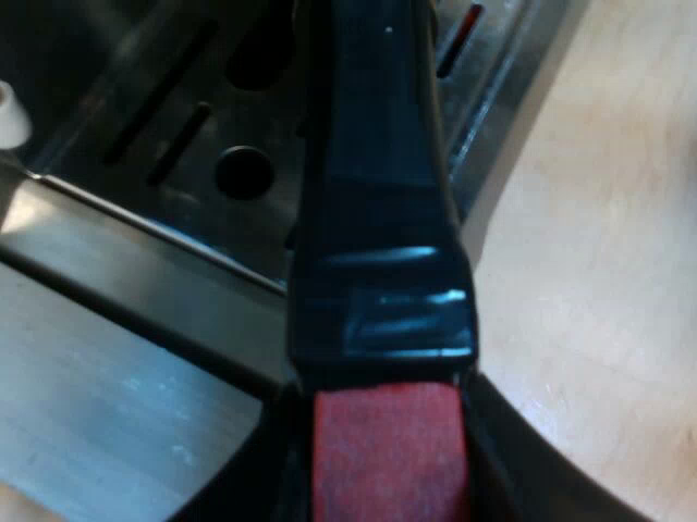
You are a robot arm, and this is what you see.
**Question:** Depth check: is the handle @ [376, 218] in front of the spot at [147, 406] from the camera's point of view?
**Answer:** yep

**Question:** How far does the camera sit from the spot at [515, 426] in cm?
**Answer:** approx. 9.5 centimetres

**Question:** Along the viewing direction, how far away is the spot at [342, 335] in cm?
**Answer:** approx. 8.7 centimetres

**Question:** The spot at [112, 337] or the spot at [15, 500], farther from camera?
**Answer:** the spot at [15, 500]

